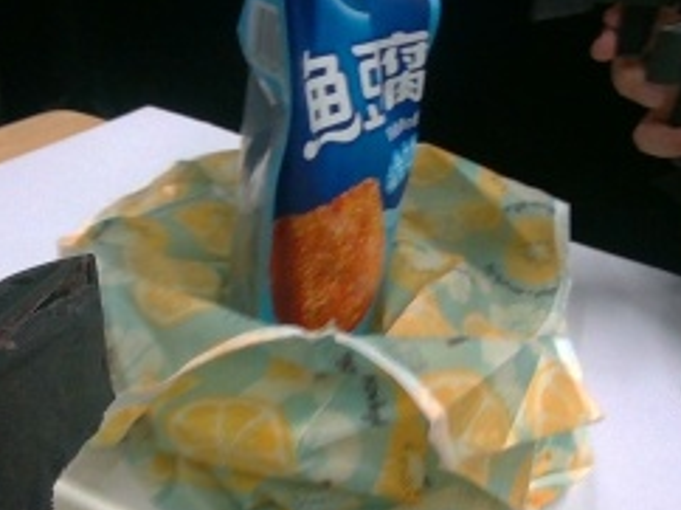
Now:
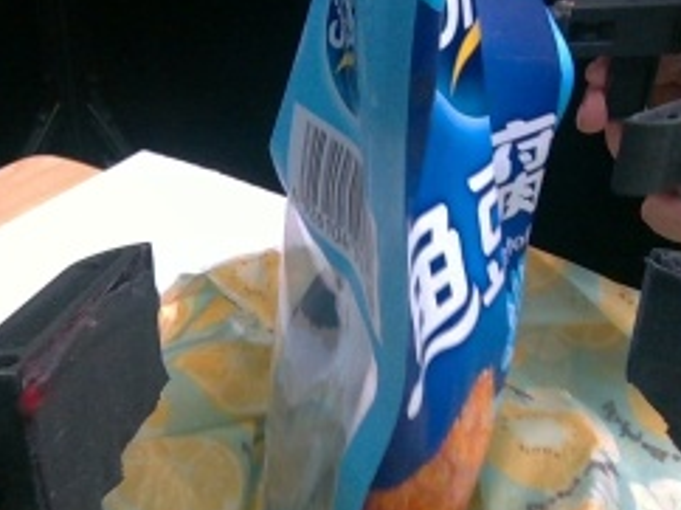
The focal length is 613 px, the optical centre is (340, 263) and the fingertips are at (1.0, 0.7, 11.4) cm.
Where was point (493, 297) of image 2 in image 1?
[374, 127]
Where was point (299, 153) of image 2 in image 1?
[253, 26]
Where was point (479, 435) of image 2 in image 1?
[371, 231]
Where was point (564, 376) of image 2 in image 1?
[460, 248]
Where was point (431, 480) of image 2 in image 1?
[328, 225]
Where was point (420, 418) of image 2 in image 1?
[315, 168]
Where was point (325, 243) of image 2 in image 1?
[266, 76]
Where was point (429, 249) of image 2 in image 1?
[323, 78]
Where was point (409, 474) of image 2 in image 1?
[310, 207]
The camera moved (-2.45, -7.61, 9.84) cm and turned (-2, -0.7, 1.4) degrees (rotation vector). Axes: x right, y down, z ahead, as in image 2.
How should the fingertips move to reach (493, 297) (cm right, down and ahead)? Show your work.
Same point in image 1: (374, 127)
Lens distortion: small
Corrected for the turn = (374, 127) rotated by (2, 0.7, -1.4) degrees = (378, 103)
Shift in y = 103 - 297 = -194 px
Pixels from centre = 103 - 263 = -160 px
Depth = (focal length · move down - pixels from centre · move ahead) / shift = (613 · (-7.61) - (-160) · 9.84) / (-194) = (-4664.93 - (-1574.4)) / (-194) = -3090.53 / (-194) = 15.9 cm
Right of the camera = (x - centre x) · depth / focal length = (493 - 340) · 15.9 / 613 = 4.0 cm
Down from the camera = (y - centre y) · depth / focal length = (297 - 263) · 15.9 / 613 = 0.9 cm
Offset = (right, down, depth) - fingertips = (4.0, 0.9, 15.9) - (1.0, 0.7, 11.4) = (3.0, 0.2, 4.5) cm
Between the fingers? no
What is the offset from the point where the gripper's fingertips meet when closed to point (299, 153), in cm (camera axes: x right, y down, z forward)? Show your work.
Same point in image 1: (253, 26)
Lens distortion: small
Corrected for the turn = (253, 26) rotated by (2, 0.7, -1.4) degrees = (253, 4)
Shift in y = 4 - 153 = -149 px
Pixels from centre = 4 - 263 = -259 px
Depth = (focal length · move down - pixels from centre · move ahead) / shift = (613 · (-7.61) - (-259) · 9.84) / (-149) = (-4664.93 - (-2548.56)) / (-149) = -2116.37 / (-149) = 14.2 cm
Right of the camera = (x - centre x) · depth / focal length = (299 - 340) · 14.2 / 613 = -0.9 cm
Down from the camera = (y - centre y) · depth / focal length = (153 - 263) · 14.2 / 613 = -2.5 cm
Offset = (right, down, depth) - fingertips = (-0.9, -2.5, 14.2) - (1.0, 0.7, 11.4) = (-1.9, -3.2, 2.8) cm
Between the fingers? no
